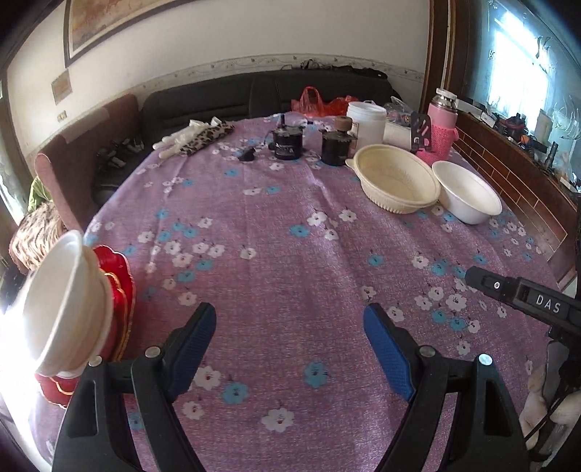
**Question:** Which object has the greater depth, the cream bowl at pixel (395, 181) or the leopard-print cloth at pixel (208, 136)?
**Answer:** The leopard-print cloth is more distant.

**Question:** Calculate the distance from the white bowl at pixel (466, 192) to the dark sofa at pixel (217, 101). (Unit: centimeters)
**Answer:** My estimate is 144.9 cm.

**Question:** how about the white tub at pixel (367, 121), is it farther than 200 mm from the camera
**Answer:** yes

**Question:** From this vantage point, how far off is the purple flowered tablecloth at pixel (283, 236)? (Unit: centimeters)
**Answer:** Estimated at 28.0 cm.

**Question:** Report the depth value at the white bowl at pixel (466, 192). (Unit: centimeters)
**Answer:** The depth is 33.1 cm.

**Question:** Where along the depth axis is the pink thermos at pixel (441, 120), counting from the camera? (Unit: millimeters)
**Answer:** It's roughly 332 mm from the lens.

